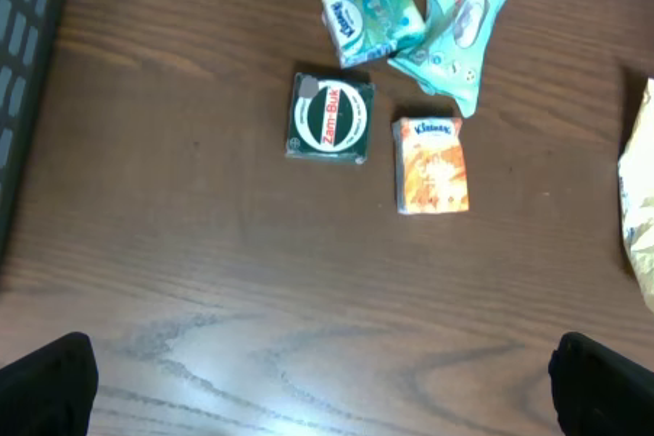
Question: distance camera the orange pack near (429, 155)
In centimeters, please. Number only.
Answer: 35.7

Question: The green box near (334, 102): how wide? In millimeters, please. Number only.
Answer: 61

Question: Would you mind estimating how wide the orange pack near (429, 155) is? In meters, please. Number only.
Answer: 0.051

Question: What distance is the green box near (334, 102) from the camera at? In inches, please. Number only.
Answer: 14.2

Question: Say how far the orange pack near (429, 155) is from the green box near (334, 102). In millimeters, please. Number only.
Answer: 83

